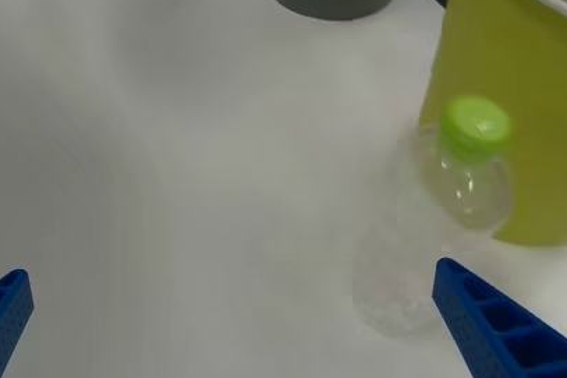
Input: will need to grip the lime-green cap at pixel (467, 127), how wide is it
Output: approximately 0.030 meters
